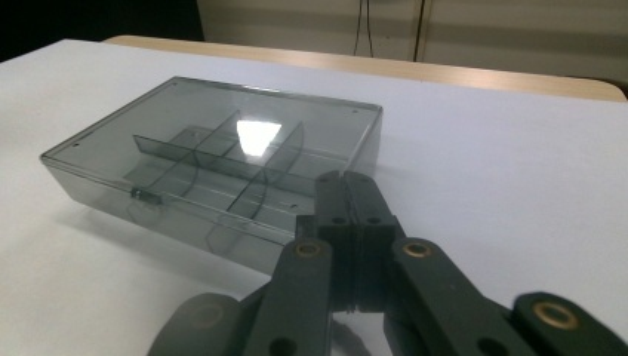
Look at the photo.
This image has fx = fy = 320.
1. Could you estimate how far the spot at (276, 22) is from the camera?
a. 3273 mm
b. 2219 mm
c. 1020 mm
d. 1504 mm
d
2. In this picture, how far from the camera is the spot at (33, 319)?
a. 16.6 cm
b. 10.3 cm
a
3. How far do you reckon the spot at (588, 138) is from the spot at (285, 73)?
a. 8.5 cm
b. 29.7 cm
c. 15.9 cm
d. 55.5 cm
b
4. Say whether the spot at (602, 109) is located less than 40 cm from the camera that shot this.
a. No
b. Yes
b
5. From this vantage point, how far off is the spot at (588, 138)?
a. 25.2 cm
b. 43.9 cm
a
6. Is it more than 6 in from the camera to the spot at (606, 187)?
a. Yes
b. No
a
